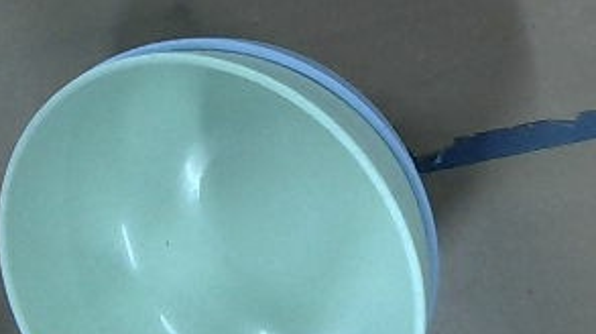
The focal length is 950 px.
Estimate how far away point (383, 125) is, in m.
0.284
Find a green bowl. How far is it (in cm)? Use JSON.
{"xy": [206, 210], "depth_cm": 33.5}
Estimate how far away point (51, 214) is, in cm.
29.9
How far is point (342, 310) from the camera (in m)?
0.321
